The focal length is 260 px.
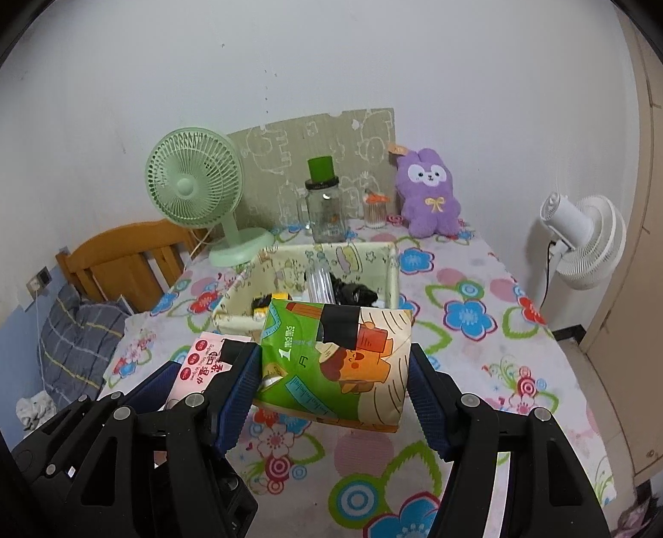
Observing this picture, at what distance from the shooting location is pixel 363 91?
0.521m

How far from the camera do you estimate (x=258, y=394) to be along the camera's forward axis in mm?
103

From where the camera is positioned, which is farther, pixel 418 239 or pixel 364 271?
pixel 418 239

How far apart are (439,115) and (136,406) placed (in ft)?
2.396

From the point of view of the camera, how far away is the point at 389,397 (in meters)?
0.089

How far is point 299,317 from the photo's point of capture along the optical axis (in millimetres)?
121

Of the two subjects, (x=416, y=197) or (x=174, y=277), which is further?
(x=174, y=277)

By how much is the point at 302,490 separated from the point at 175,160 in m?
0.535

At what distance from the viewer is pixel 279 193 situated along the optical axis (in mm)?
673

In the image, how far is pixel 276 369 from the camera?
106 millimetres

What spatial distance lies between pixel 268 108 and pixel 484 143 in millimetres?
561

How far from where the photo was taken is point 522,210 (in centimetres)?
64.1

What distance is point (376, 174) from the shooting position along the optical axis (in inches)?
24.96

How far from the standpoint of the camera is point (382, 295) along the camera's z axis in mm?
377

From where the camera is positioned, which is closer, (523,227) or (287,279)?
(287,279)

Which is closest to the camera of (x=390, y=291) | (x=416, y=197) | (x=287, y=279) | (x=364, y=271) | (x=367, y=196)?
(x=390, y=291)

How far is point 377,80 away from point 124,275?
1067mm

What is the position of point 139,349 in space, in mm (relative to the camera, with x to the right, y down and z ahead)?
(-346, 139, 366)

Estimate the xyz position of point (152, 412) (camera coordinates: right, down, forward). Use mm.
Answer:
(-63, 49, 66)

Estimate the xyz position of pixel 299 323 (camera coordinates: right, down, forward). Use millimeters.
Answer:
(-15, 25, 119)

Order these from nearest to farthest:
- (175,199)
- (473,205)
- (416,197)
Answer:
(175,199) < (416,197) < (473,205)

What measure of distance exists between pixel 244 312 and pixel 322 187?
0.305 metres

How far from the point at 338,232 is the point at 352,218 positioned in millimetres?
150
